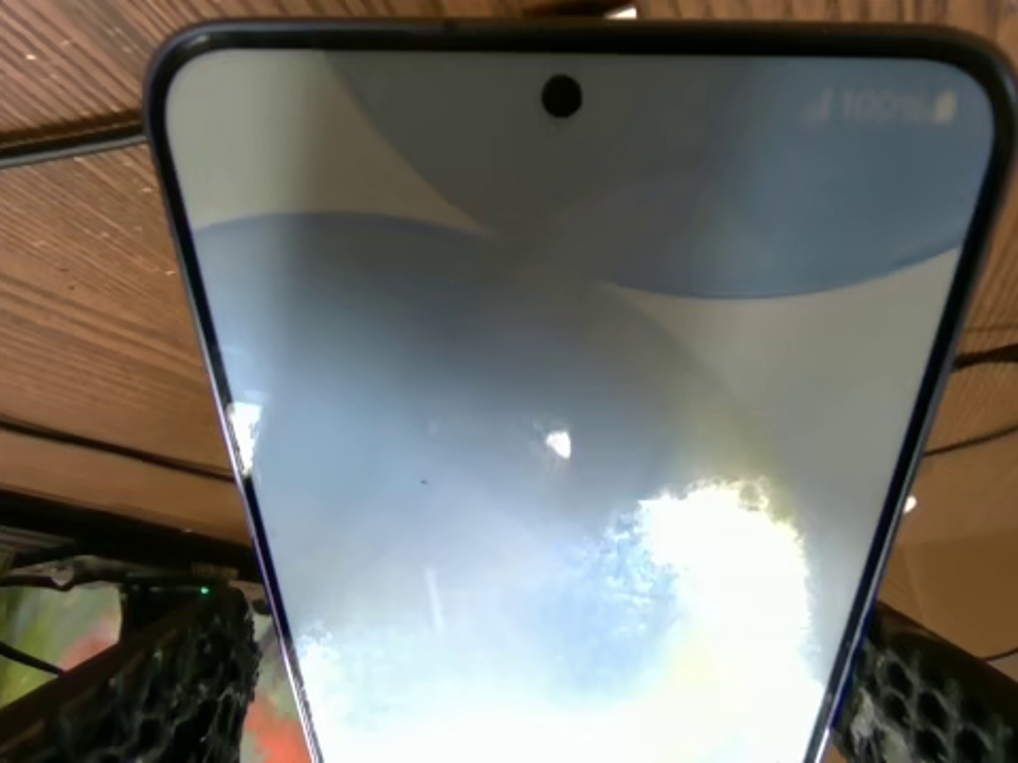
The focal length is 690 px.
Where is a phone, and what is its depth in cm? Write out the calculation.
Location: (580, 251)
Edges: (215, 392), (938, 392)
Size in pixels = 938 - 215 = 723 px
Physical size ≈ 7.3 cm
Distance from the camera = focal length · physical size / size in pixels = 690 · 7.3 / 723 = 7.0 cm
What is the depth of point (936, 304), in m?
0.064
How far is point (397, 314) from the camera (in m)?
0.067
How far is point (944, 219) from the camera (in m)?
0.061
